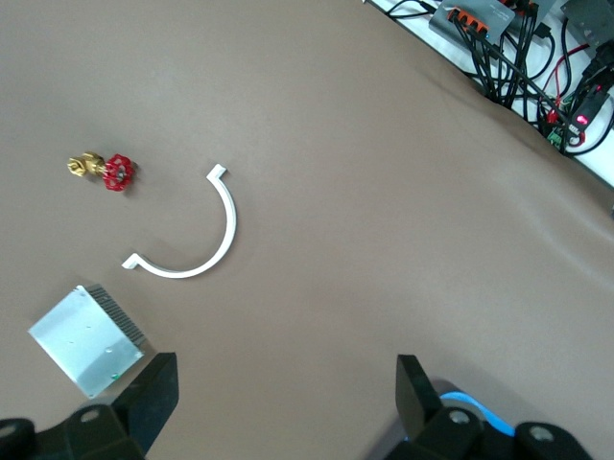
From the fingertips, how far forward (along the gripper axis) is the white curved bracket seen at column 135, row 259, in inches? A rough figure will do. 14
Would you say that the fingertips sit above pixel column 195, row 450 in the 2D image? yes
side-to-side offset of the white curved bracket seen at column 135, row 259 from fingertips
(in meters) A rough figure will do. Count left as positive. +0.23
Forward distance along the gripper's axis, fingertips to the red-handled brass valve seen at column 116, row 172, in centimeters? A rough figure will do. 34
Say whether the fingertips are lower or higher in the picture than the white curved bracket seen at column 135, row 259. lower
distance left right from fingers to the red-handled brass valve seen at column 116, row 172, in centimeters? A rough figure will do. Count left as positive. +25
